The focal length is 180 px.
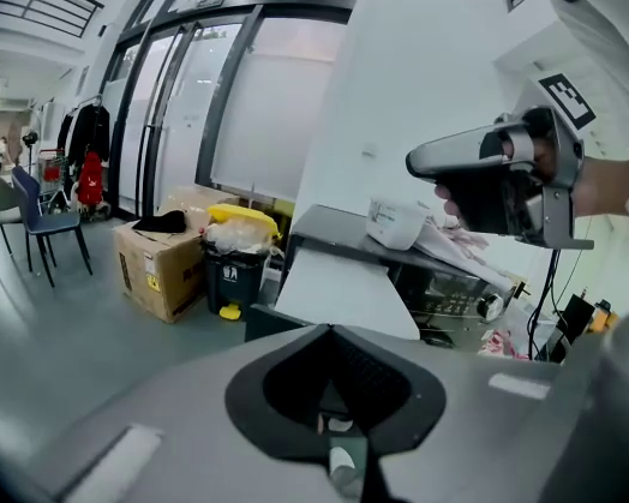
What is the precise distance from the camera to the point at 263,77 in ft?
3.748

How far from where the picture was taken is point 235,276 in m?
0.970

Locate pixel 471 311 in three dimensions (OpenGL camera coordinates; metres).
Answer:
(0.361, -0.148, -0.329)

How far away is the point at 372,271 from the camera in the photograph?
31.5 cm

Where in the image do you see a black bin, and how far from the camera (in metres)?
[232, 276], 0.972 metres

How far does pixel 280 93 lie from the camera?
1.184m

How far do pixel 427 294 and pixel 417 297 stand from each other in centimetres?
2.3

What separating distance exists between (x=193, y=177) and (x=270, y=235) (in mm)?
1147

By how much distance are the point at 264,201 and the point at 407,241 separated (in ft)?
4.662

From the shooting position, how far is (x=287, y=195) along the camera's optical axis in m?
1.484

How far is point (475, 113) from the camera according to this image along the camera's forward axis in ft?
2.568

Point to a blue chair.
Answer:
(43,221)

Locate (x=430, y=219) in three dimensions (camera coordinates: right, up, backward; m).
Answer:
(0.289, 0.079, -0.397)

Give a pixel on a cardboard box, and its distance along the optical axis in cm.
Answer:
(160, 269), 76.9 cm

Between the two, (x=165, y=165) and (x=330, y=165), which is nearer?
(x=330, y=165)

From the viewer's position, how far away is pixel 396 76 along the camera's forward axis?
0.800 meters

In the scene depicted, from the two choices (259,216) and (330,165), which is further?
(330,165)

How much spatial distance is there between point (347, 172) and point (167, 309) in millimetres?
1347

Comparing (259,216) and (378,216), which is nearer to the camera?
(378,216)

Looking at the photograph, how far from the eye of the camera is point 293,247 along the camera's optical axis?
342 mm
